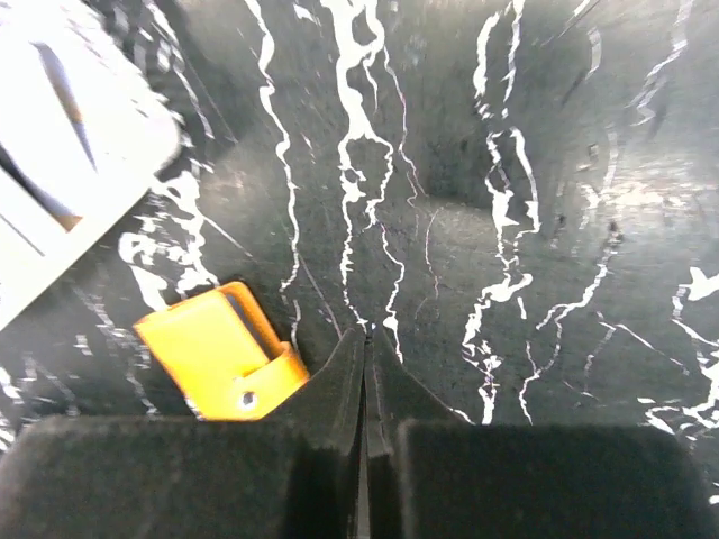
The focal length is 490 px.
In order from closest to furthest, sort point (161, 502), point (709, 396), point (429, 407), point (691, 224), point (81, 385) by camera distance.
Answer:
point (161, 502)
point (429, 407)
point (691, 224)
point (709, 396)
point (81, 385)

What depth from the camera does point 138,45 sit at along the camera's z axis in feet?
0.716

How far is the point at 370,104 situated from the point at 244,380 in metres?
0.153

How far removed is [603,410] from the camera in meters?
0.232

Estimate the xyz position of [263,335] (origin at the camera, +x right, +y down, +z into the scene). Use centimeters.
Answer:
(-5.1, 3.5, 26.0)

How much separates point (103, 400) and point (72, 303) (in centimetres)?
7.9

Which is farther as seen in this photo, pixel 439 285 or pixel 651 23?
pixel 439 285

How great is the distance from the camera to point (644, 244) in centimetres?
19.3

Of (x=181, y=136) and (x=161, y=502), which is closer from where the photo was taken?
(x=161, y=502)

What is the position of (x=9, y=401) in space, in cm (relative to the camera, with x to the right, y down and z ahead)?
(-27.3, 10.3, 38.1)

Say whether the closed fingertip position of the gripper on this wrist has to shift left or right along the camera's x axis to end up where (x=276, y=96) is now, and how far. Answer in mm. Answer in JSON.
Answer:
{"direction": "left", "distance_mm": 37}

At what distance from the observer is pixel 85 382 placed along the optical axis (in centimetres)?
34.1

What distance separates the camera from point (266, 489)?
0.032m

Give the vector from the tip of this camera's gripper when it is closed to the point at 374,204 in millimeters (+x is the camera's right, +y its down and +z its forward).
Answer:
(5, -50, 71)

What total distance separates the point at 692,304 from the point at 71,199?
0.942 ft

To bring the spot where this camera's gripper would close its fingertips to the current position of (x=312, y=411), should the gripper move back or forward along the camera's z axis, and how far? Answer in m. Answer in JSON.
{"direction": "back", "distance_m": 0.066}

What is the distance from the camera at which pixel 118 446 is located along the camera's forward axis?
3.3 centimetres

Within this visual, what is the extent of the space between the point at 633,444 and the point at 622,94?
177mm

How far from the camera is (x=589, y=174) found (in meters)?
0.188

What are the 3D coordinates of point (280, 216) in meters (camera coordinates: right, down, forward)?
(-0.038, -0.026, 0.237)

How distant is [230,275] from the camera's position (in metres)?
0.262

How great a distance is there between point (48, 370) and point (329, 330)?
226 millimetres

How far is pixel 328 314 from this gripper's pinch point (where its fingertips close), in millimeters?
107

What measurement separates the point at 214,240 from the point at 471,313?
136 mm

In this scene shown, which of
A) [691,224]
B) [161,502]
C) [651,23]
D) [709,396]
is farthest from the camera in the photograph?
[709,396]

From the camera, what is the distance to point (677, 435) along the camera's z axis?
0.743ft

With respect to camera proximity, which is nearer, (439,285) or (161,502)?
(161,502)
